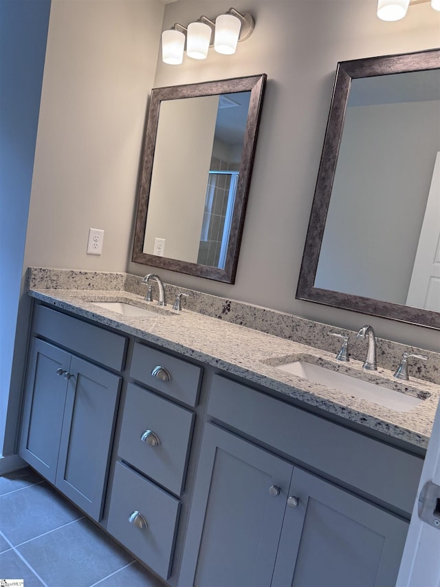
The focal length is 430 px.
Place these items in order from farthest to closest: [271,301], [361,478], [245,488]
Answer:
[271,301]
[245,488]
[361,478]

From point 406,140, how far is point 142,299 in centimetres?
130

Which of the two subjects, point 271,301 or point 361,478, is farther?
point 271,301

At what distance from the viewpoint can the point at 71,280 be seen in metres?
1.98

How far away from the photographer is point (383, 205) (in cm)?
144

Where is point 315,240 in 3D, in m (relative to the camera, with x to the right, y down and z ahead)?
(0.35, -0.19, 1.58)

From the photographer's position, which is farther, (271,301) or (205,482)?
(271,301)

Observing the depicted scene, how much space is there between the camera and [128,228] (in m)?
2.20

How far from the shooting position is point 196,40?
184 cm

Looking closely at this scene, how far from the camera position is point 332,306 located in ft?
5.07

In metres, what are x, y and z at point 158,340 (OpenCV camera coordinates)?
(-0.19, 0.15, 1.34)

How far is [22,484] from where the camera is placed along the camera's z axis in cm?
187

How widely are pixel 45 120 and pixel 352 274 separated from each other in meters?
1.37

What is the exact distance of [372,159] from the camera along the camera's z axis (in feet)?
4.80

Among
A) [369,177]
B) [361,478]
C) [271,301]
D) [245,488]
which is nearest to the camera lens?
[361,478]

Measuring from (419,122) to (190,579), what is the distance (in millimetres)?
1564

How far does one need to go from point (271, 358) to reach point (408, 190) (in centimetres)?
70

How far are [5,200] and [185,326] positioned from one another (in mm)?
1025

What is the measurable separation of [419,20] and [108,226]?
1.49 meters

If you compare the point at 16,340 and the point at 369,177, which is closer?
the point at 369,177

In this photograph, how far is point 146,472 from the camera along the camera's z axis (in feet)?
4.58

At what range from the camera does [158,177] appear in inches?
83.2

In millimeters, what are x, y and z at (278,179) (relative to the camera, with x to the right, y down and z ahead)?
(230, -450, 1711)
